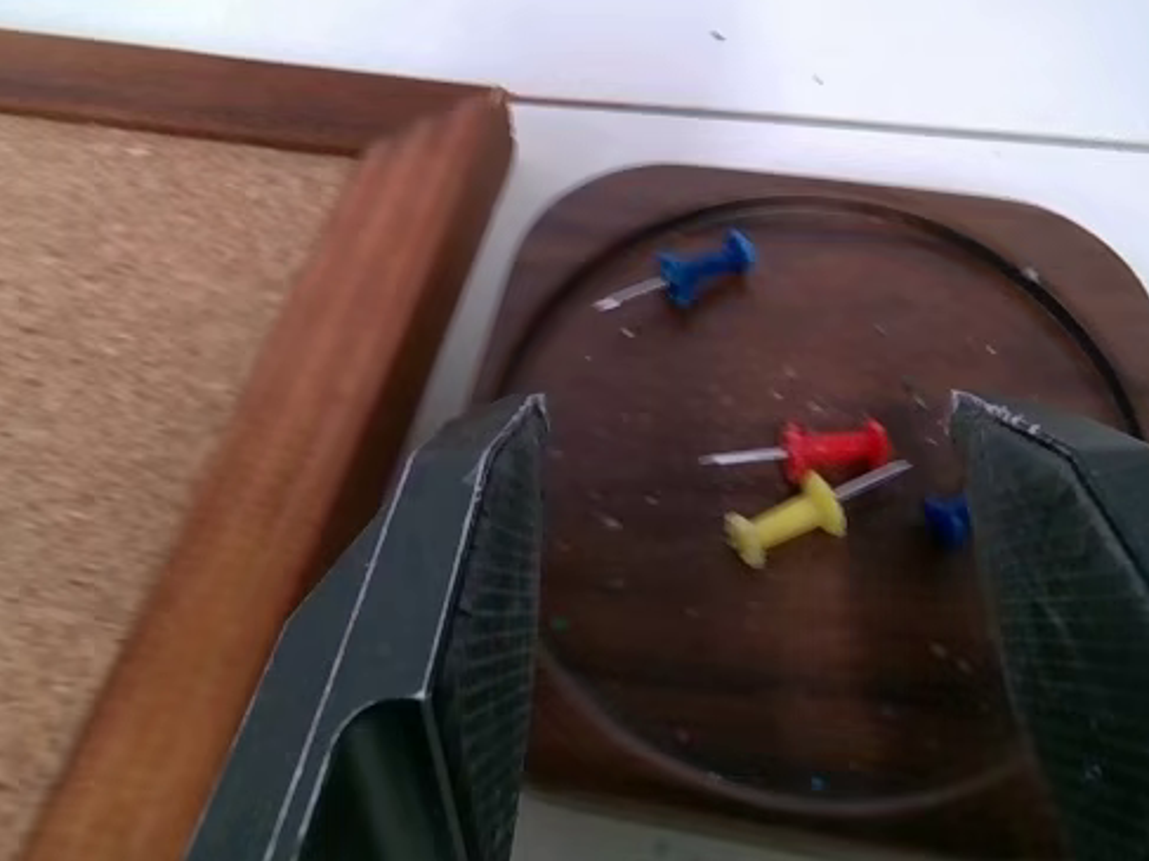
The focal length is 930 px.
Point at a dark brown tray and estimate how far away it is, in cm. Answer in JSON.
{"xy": [815, 694], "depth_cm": 11.0}
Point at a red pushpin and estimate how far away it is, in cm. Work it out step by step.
Location: (803, 451)
Endpoints: (699, 459), (892, 448)
Size in pixels = √((892 − 699)² + (459 − 448)²) = 193 px
Real size ≈ 2.6 cm
Distance = focal length × real size ÷ size in pixels = 930 × 2.6 ÷ 193 = 12.5 cm
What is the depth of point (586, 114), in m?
0.17
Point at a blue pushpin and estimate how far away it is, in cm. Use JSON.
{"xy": [683, 274], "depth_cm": 13.9}
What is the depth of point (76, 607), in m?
0.11
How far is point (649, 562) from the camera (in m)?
0.12
